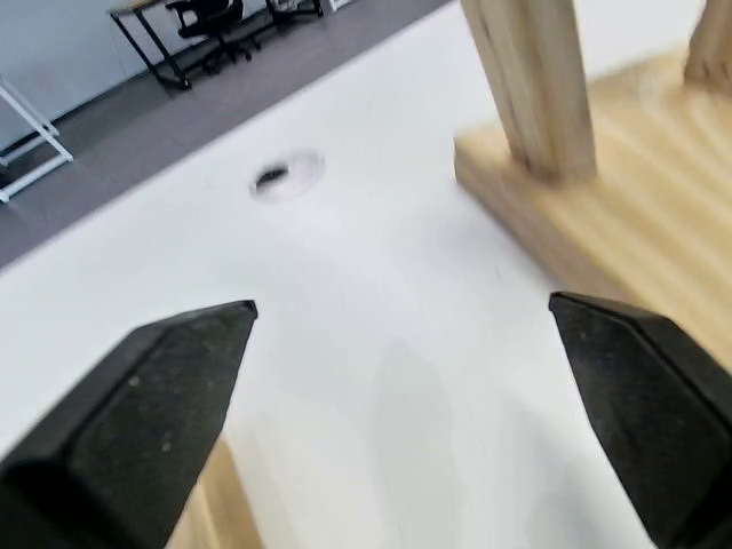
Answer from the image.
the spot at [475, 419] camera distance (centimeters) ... 14
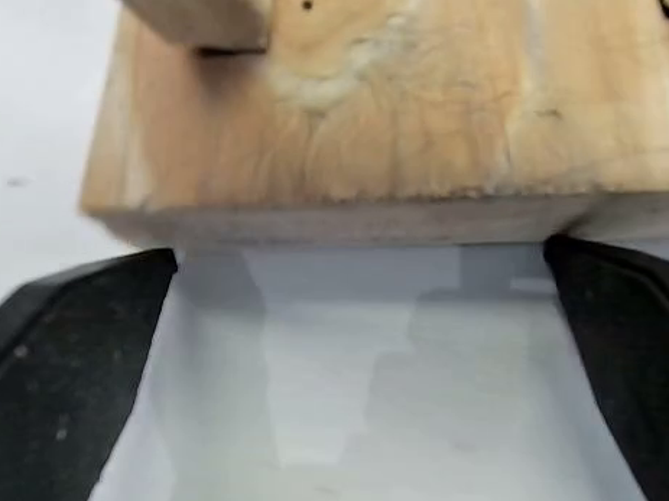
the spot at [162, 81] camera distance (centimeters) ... 8
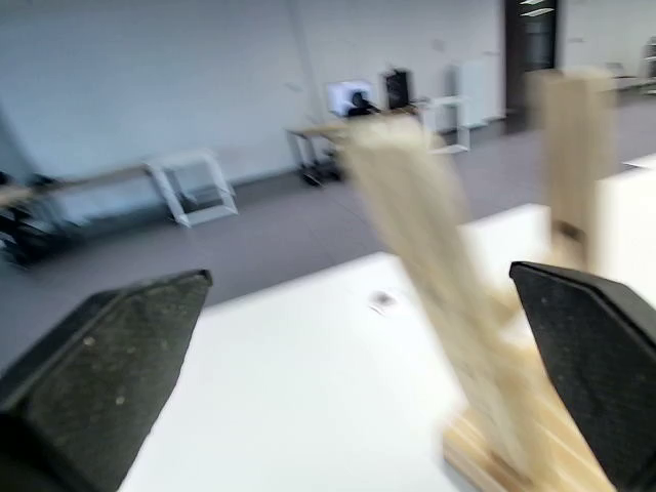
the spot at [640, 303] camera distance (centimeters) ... 6
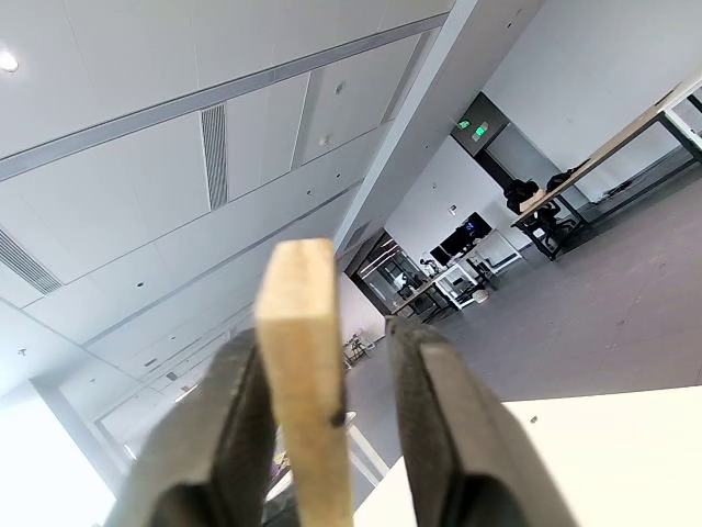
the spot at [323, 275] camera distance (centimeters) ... 7
